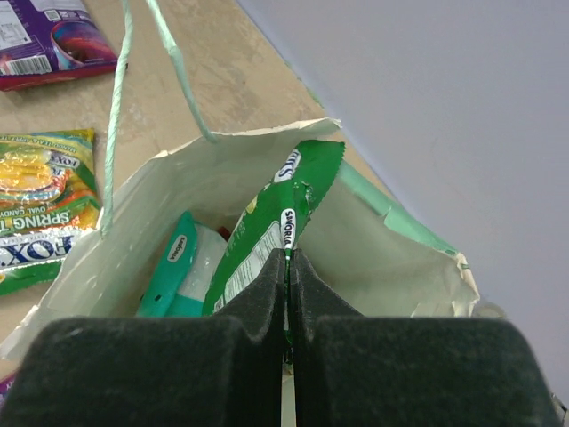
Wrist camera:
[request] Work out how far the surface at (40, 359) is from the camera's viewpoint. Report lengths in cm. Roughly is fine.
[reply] approx. 3 cm
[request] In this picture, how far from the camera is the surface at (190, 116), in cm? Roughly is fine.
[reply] approx. 44 cm
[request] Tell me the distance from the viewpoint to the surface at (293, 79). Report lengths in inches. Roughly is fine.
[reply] approx. 20 in
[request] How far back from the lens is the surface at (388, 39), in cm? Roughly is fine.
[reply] approx. 41 cm
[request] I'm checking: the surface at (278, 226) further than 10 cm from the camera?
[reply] yep
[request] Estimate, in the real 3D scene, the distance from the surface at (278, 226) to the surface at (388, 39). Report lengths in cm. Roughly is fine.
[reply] approx. 36 cm
